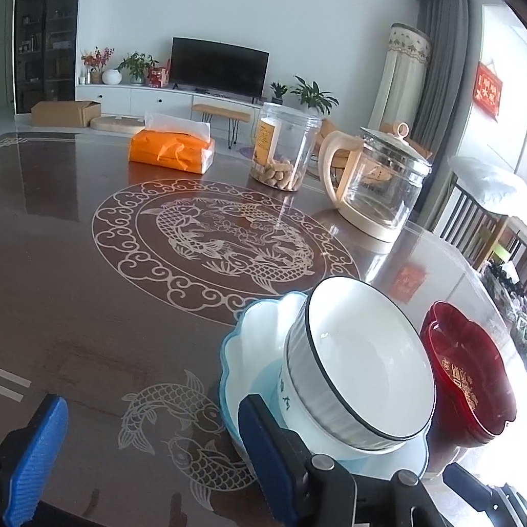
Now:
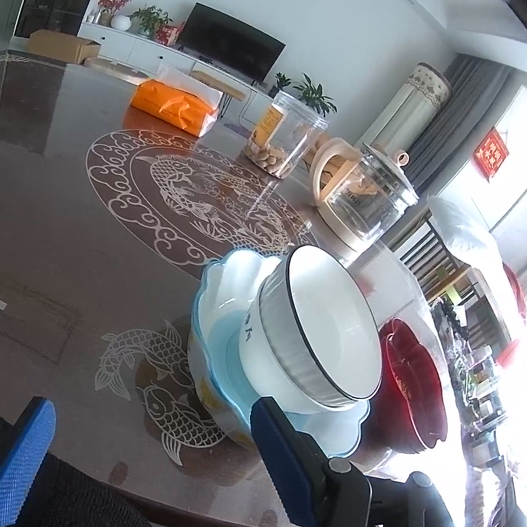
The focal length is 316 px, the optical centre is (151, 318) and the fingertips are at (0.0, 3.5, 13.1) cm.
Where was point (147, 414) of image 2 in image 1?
[173, 465]
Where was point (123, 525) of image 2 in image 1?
out of view
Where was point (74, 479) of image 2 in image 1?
out of view
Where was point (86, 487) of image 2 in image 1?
out of view
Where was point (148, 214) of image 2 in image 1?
[158, 267]
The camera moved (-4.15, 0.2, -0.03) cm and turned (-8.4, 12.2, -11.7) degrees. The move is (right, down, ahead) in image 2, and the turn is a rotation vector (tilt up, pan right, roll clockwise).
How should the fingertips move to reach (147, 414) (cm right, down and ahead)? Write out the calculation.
In image 1: (173, 465)
Lens distortion: noticeable, but triangulation still works here
Corrected for the turn = (173, 465) rotated by (8.4, -12.2, 11.7) degrees = (82, 409)
Shift in x = 82 - 147 = -65 px
Pixels from centre = 82 - 151 = -69 px
Depth = (focal length * move right - pixels from centre * move ahead) / shift = (316 * (-4.15) - (-69) * (-0.03)) / (-65) = (-1311.4 - 2.07) / (-65) = -1313.47 / (-65) = 20.2 cm
Right of the camera: about -0.3 cm
Down from the camera: about 6.3 cm
From the fingertips = (right, down, depth) - fingertips = (-0.3, 6.3, 20.2) - (0.0, 3.5, 13.1) = (-0.3, 2.8, 7.1) cm
Between the fingers? no
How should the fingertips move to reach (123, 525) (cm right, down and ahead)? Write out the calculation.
In image 1: out of view, so can't triangulate
Estimated depth: about 13.6 cm
Right of the camera: about -1.5 cm
Down from the camera: about 10.6 cm
From the fingertips = (right, down, depth) - fingertips = (-1.5, 10.6, 13.6) - (0.0, 3.5, 13.1) = (-1.5, 7.1, 0.5) cm
Between the fingers? no
